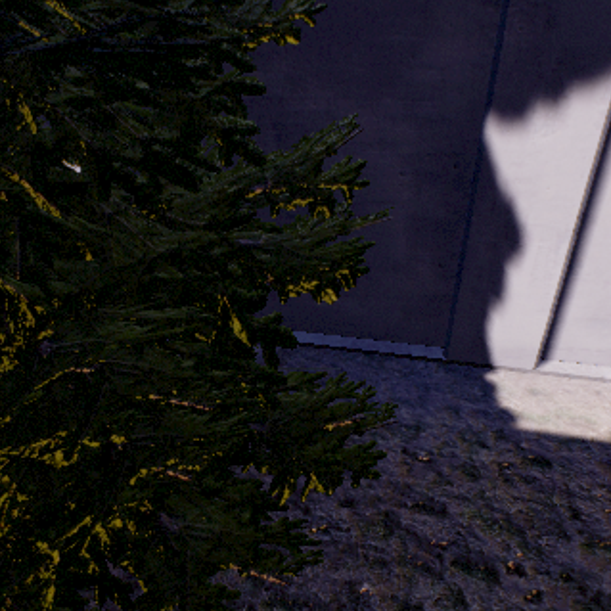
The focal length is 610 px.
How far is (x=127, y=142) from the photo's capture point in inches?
154

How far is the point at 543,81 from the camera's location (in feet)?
18.5

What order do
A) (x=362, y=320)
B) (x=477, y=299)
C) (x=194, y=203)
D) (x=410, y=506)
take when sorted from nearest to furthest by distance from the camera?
(x=194, y=203)
(x=410, y=506)
(x=477, y=299)
(x=362, y=320)

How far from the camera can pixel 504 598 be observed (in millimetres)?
4623

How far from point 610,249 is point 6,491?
584 cm

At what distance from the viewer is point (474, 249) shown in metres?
6.49

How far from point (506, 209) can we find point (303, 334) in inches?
106

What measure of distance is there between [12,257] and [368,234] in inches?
175

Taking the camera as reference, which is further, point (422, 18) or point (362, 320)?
point (362, 320)

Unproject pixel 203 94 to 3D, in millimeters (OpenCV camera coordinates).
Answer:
(-657, -1288, 4010)

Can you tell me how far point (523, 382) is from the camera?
6.93m

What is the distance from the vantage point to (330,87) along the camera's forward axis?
6217mm

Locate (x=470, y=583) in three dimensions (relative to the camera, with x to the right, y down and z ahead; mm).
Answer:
(1283, 2194, 4732)

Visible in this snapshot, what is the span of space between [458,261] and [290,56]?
259cm

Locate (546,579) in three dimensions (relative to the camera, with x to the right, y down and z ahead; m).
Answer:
(1.87, 2.16, 4.78)

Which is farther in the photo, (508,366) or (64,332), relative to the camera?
(508,366)

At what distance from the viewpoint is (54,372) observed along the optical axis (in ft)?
7.89

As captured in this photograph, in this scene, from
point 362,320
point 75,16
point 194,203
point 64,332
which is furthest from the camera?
point 362,320

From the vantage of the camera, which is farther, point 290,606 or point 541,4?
point 541,4

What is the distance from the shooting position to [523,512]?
5360 millimetres

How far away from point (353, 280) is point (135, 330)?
2259mm

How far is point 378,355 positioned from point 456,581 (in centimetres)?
308

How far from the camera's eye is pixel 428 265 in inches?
272
